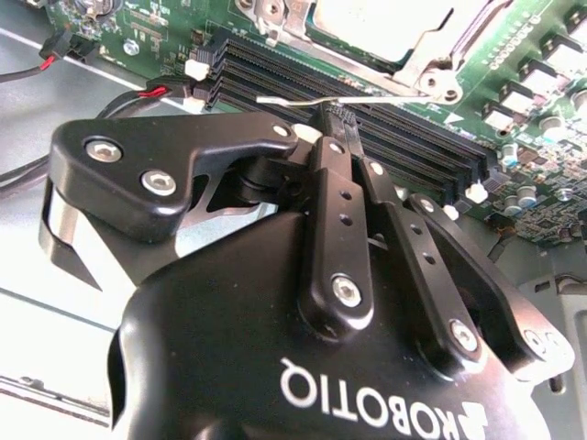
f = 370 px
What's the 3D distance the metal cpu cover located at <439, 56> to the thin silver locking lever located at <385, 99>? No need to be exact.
Estimated: 0.03 m.

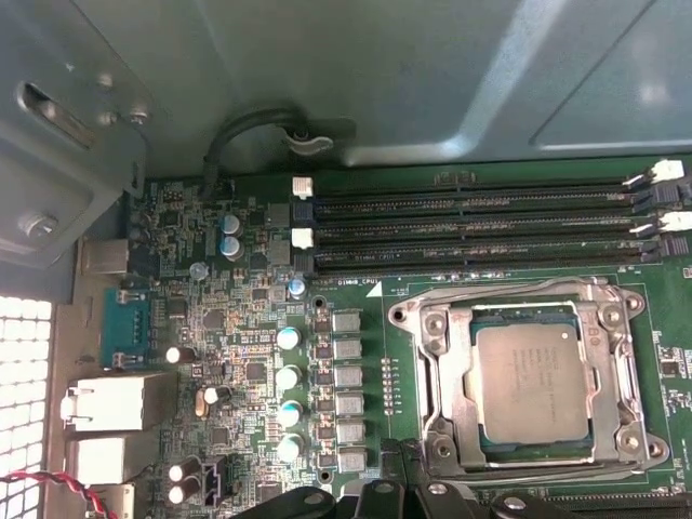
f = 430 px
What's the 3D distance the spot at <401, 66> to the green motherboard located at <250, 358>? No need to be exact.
Estimated: 0.12 m.

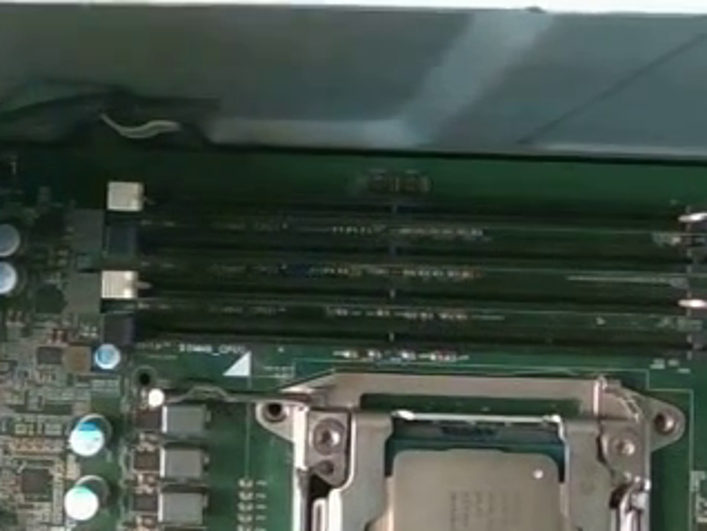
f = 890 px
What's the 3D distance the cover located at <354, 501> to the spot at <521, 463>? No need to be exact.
Estimated: 0.04 m.

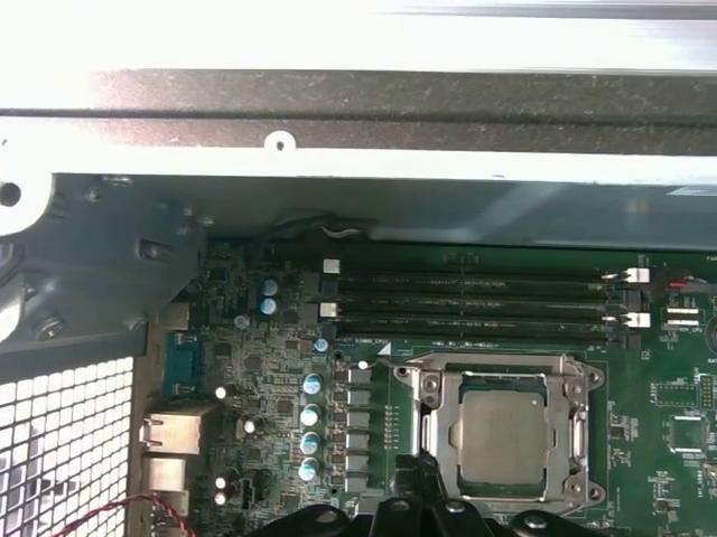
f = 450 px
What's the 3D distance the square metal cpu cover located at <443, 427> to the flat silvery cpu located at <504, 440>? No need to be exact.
Estimated: 0.03 m.

